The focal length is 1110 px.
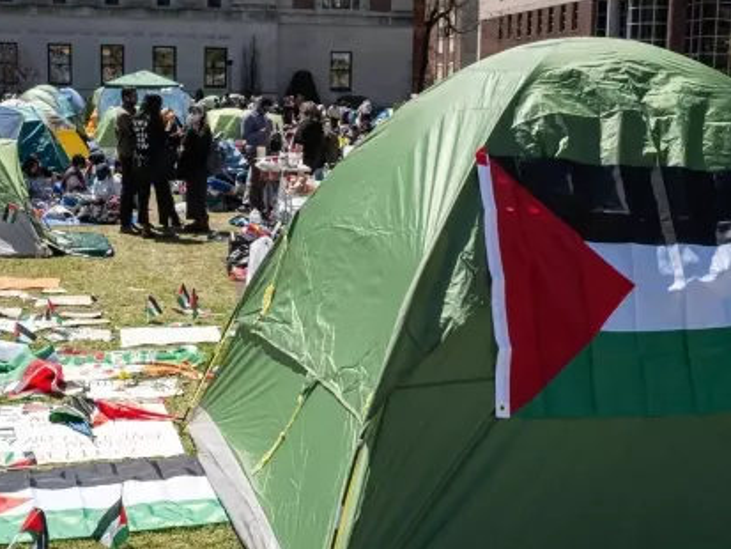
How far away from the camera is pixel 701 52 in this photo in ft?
181

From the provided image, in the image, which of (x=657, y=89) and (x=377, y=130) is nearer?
(x=657, y=89)

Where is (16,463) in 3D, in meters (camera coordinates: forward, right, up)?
(6.25, -1.99, -1.07)

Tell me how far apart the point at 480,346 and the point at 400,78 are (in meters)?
55.5

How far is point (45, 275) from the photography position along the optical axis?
1203cm

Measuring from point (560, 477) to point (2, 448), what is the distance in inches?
139

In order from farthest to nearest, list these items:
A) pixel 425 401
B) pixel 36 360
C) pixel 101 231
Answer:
pixel 101 231 > pixel 36 360 > pixel 425 401

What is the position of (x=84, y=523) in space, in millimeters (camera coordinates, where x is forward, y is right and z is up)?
(5399, -1386, -1224)

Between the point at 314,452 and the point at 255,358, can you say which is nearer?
the point at 314,452

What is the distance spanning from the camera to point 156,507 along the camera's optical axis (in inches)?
221

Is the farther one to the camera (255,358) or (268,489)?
(255,358)

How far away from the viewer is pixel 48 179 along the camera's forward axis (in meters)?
18.2

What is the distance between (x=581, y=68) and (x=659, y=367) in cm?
137

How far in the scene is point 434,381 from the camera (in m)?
4.43

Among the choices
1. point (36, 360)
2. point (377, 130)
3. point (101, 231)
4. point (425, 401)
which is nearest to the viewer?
point (425, 401)

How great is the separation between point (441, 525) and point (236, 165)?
17.4 m

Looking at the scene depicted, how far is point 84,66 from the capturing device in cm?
5434

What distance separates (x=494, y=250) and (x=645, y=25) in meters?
57.9

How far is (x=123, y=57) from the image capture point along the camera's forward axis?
54.7 meters

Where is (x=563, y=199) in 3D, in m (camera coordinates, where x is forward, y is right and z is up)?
(4.62, 0.82, 0.31)

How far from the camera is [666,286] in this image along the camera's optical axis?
4.62 m

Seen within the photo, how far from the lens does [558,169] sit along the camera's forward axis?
15.3ft

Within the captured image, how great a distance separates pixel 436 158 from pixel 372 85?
5414 centimetres
